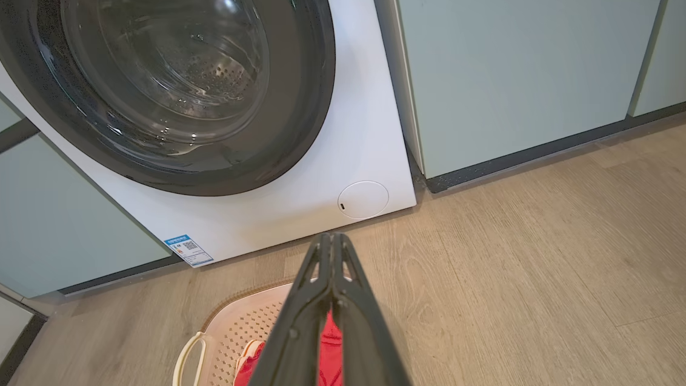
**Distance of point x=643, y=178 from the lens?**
About 60.7 cm.

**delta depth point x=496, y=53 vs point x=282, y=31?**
About 9.3 cm.

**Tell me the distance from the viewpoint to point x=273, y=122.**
About 50.3 cm.

